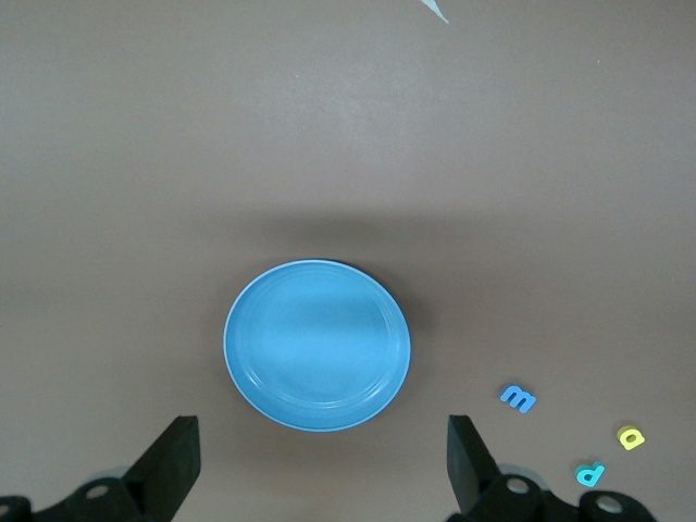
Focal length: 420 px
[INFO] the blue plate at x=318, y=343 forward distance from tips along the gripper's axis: 29.5 centimeters.
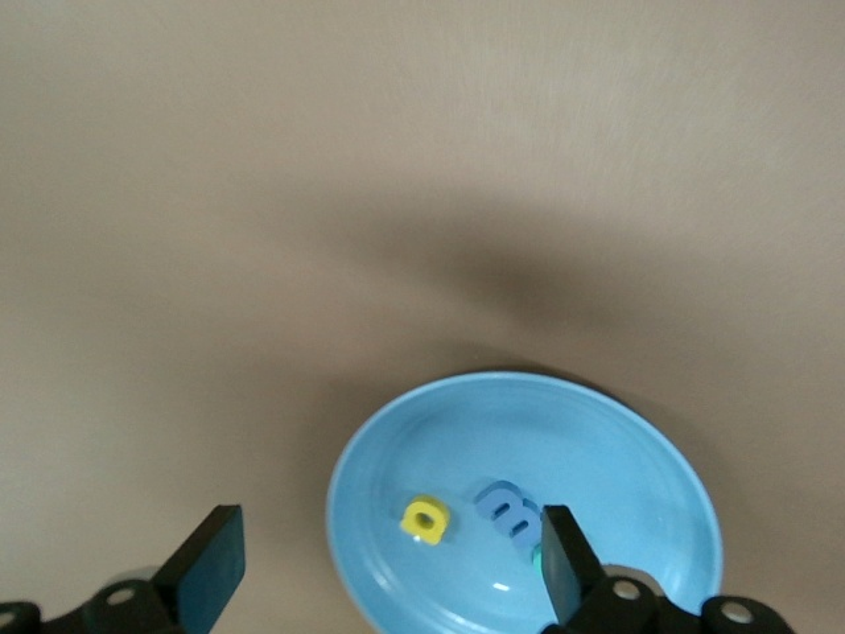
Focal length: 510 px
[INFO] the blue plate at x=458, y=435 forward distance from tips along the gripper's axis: 10.3 centimeters.
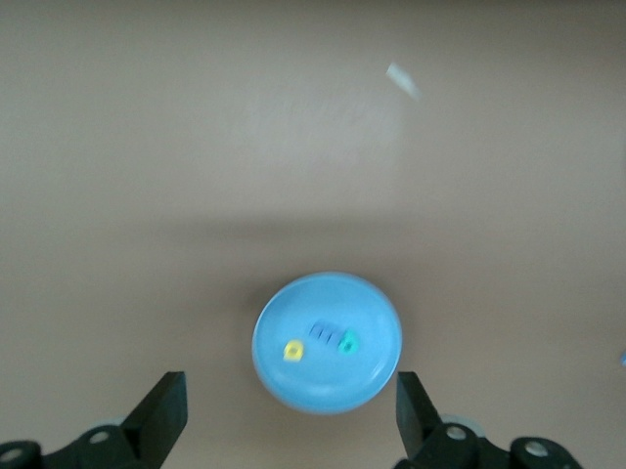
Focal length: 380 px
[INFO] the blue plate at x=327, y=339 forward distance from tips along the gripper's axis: 35.1 centimeters.
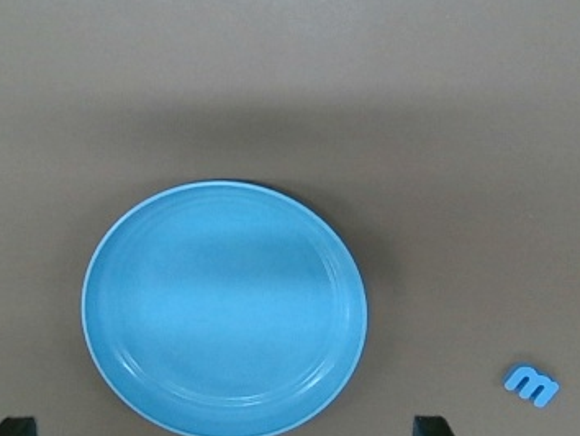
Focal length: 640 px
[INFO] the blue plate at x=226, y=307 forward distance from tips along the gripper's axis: 29.0 centimeters.
